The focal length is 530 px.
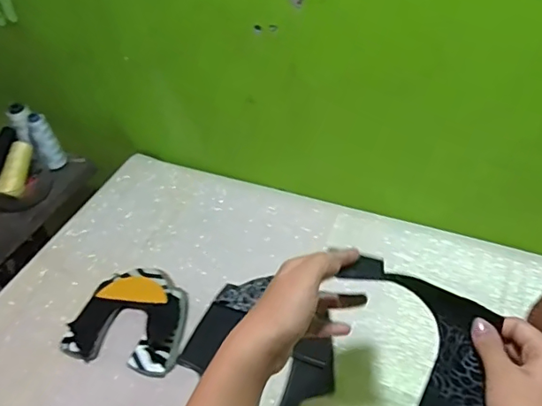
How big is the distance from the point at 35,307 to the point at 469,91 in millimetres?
678

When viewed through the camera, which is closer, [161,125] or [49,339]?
[49,339]

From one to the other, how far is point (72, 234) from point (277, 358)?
60.3 centimetres

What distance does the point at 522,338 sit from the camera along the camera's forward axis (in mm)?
399

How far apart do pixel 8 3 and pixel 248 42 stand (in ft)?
1.587

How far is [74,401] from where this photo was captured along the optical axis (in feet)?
2.185

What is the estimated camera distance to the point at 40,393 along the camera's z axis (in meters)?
0.684

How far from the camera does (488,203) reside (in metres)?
0.745

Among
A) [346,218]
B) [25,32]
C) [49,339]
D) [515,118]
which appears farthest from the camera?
[25,32]

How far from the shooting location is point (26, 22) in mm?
959

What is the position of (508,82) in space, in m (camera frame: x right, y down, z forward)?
(0.289, -0.146, 0.643)

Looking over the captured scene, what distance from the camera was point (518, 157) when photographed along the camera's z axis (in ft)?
2.251

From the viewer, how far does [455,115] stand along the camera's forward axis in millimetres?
694

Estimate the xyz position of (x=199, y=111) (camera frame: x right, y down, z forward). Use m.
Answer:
(-0.124, -0.159, 0.911)

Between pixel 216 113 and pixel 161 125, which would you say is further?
pixel 161 125

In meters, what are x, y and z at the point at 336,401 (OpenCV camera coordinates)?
(0.079, 0.238, 0.637)

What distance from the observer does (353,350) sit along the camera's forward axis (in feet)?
2.205

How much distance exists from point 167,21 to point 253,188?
311 millimetres

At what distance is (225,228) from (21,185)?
38.6cm

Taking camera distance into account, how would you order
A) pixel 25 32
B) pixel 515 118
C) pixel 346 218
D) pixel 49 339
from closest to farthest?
pixel 515 118 < pixel 49 339 < pixel 346 218 < pixel 25 32

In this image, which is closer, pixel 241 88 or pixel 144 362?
pixel 144 362

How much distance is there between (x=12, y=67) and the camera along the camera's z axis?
1.088m

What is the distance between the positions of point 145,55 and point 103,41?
0.088m
